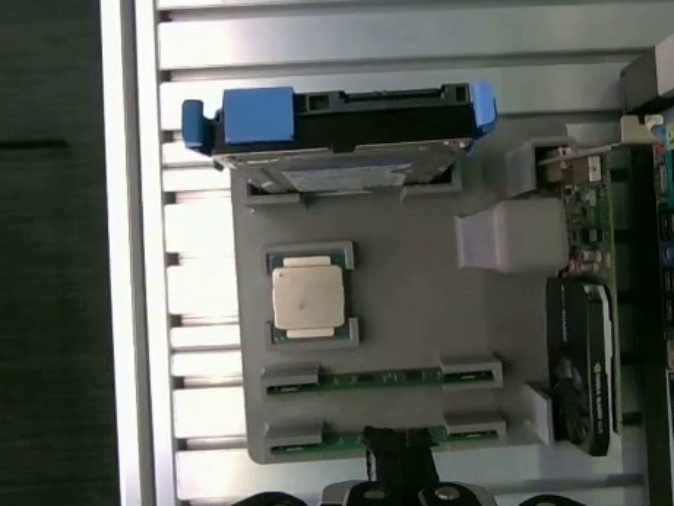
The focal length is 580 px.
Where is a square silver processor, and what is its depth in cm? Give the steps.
Location: (307, 290)
Opposite edges: (307, 264), (310, 337)
Apparent span = sqrt((310 - 307)^2 + (337 - 264)^2) = 73 px
Actual span: about 4.5 cm
Distance = focal length * actual span / apparent span = 580 * 4.5 / 73 = 35.8 cm
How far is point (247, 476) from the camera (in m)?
0.368
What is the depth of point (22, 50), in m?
1.230
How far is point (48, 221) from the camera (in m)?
1.212
